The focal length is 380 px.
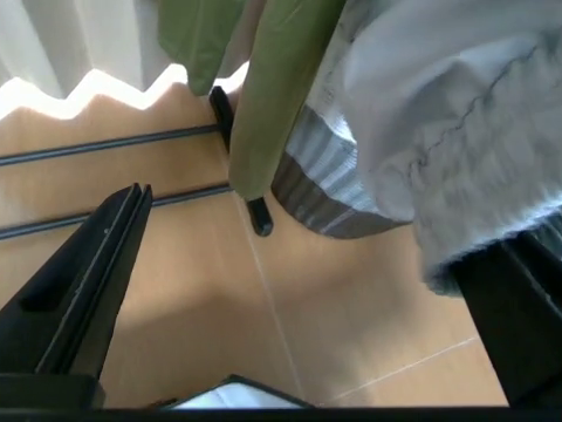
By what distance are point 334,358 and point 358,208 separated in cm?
30.5

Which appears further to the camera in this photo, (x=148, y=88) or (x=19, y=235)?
(x=148, y=88)

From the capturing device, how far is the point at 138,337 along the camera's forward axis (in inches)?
27.33

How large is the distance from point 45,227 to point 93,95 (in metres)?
0.34

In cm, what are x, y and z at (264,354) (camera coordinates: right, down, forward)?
(-3.5, 27.6, 73.9)

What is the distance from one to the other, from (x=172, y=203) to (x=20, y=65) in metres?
0.41

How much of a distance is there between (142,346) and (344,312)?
1.337 feet

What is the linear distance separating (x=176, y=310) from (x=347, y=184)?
1.310 ft

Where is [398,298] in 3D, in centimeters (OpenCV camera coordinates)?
(25.6, 19.2, 85.8)

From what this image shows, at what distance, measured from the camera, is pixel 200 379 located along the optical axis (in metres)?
0.69

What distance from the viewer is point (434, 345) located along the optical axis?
837mm

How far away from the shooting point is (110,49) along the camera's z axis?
2.590 feet

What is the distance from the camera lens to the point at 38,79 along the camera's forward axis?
0.78 m

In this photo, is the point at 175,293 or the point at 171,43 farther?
the point at 175,293

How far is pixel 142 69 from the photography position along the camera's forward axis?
0.85 m

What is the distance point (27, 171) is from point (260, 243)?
0.51 m

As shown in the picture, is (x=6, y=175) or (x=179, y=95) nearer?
(x=6, y=175)

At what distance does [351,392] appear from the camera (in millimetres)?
753

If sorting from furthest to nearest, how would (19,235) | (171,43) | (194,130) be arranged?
(194,130) → (19,235) → (171,43)

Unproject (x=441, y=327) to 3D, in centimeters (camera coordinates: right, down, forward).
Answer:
(34.9, 25.5, 85.7)

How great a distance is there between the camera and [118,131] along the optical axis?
2.833 feet

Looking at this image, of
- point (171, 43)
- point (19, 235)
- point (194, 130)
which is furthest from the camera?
point (194, 130)

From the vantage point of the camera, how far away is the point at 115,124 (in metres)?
0.87
